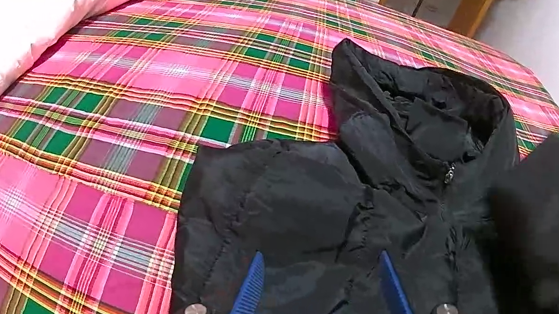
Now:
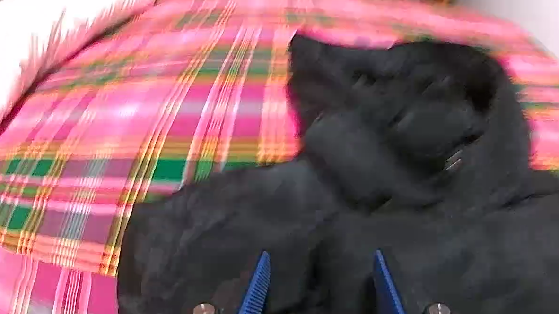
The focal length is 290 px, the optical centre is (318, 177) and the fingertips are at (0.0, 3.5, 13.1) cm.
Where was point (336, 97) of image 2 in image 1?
[368, 101]
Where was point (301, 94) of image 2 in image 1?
[338, 92]
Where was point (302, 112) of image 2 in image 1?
[338, 107]
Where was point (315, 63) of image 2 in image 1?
[357, 67]
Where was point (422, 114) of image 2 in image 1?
[434, 130]
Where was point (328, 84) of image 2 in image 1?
[363, 89]
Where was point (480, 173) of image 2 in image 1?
[471, 186]
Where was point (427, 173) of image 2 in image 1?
[428, 178]
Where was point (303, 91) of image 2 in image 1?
[341, 89]
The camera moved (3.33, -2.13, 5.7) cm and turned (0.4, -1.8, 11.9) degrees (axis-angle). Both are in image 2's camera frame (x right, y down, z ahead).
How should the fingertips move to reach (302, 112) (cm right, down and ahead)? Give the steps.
Same point in image 1: (338, 107)
Lens distortion: small
With the camera's turn undone = (338, 107) rotated by (-0.4, 1.8, -11.9) degrees = (332, 105)
Parallax in x = 332 - 302 = 30 px
Pixels from centre = 332 - 318 = 14 px
Depth = (focal length * move right - pixels from centre * move ahead) / parallax = (290 * 3.33 - 14 * 5.7) / 30 = (965.7 - 79.8) / 30 = 885.9 / 30 = 29.5 cm
Right of the camera: about -1.7 cm
Down from the camera: about -6.8 cm
From the fingertips = (right, down, depth) - fingertips = (-1.7, -6.8, 29.5) - (0.0, 3.5, 13.1) = (-1.7, -10.3, 16.4) cm
Would the fingertips close on that exact spot? no
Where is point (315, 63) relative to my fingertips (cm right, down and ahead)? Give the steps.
Same point in image 1: (357, 67)
Lens distortion: small
With the camera's turn undone = (357, 67) rotated by (-0.4, 1.8, -11.9) degrees = (343, 62)
Parallax in x = 343 - 315 = 28 px
Pixels from centre = 343 - 318 = 25 px
Depth = (focal length * move right - pixels from centre * move ahead) / parallax = (290 * 3.33 - 25 * 5.7) / 28 = (965.7 - 142.5) / 28 = 823.2 / 28 = 29.4 cm
Right of the camera: about -0.4 cm
Down from the camera: about -12.3 cm
From the fingertips = (right, down, depth) - fingertips = (-0.4, -12.3, 29.4) - (0.0, 3.5, 13.1) = (-0.4, -15.8, 16.3) cm
Would the fingertips close on that exact spot? no
